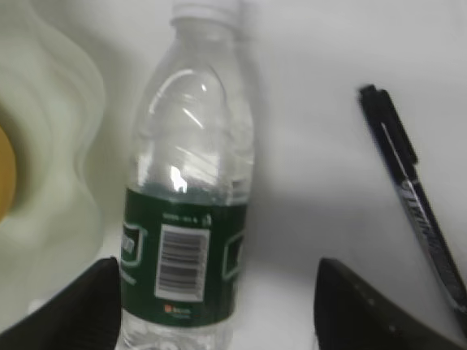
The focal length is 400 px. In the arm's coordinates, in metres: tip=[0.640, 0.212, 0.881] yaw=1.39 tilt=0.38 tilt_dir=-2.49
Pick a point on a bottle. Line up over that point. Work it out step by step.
Bottle: at (192, 162)
Spot straight below the gripper: (266, 224)
Gap right in the image ~ -0.028 m
Gap up in the image ~ 0.037 m
Image right, in the arm's axes = (cos(yaw), sin(yaw)) = (cos(1.39), sin(1.39)) = (0.180, 0.984)
Image up, in the arm's axes = (-sin(yaw), cos(yaw)) = (-0.984, 0.180)
Move = gap right * image right + gap up * image up = -0.028 * (0.180, 0.984) + 0.037 * (-0.984, 0.180) = (-0.041, -0.021) m
Target = tip + move = (0.640, 0.212) + (-0.041, -0.021) = (0.599, 0.191) m
Length of the move = sqrt((-0.041)**2 + (-0.021)**2) = 0.046 m
Lined up before moving (within 0.02 m)? 0.046 >= 0.02, so no
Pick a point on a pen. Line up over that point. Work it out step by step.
Pen: at (395, 148)
Spot straight below the gripper: (266, 224)
Gap right in the image ~ 0.061 m
Gap up in the image ~ 0.044 m
Image right, in the arm's axes = (cos(yaw), sin(yaw)) = (cos(1.39), sin(1.39)) = (0.180, 0.984)
Image up, in the arm's axes = (-sin(yaw), cos(yaw)) = (-0.984, 0.180)
Move = gap right * image right + gap up * image up = 0.061 * (0.180, 0.984) + 0.044 * (-0.984, 0.180) = (-0.032, 0.068) m
Target = tip + move = (0.640, 0.212) + (-0.032, 0.068) = (0.608, 0.280) m
Length of the move = sqrt((-0.032)**2 + 0.068**2) = 0.075 m
Lined up before moving (within 0.02 m)? 0.075 >= 0.02, so no
